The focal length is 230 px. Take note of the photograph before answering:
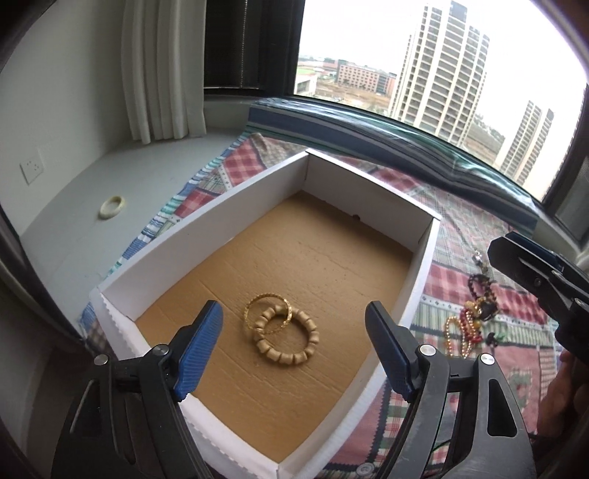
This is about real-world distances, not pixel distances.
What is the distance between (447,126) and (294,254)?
0.758 meters

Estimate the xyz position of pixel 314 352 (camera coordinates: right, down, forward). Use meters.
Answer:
(0.030, 0.147, 0.283)

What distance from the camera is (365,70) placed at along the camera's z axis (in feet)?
1.944

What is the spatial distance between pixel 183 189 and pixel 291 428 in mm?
527

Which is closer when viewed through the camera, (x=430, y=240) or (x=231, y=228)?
(x=430, y=240)

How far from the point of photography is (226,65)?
67.2 centimetres

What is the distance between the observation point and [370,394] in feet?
0.548

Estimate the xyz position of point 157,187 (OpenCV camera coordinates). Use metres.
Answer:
(-0.348, -0.145, 0.498)

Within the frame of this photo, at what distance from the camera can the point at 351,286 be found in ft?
1.181

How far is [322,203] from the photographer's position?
0.493m

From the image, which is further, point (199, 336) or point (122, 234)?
point (122, 234)

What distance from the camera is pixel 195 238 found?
316 millimetres

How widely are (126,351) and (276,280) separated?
243mm

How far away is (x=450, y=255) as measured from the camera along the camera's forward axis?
437 millimetres

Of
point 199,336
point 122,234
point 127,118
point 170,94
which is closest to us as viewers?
point 199,336

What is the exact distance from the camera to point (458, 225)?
51.4 centimetres

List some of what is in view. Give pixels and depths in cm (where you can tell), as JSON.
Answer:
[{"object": "pale ring", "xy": [113, 207]}, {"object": "open white box", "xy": [228, 213], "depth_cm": 35.2}, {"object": "grey ledge", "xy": [121, 177], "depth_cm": 52.3}, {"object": "thin gold bangle", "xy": [268, 313]}, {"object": "plaid quilt", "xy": [478, 235], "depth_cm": 49.8}, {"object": "chunky tan bead bracelet", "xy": [290, 337]}]

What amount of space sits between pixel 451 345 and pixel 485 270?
0.256 m
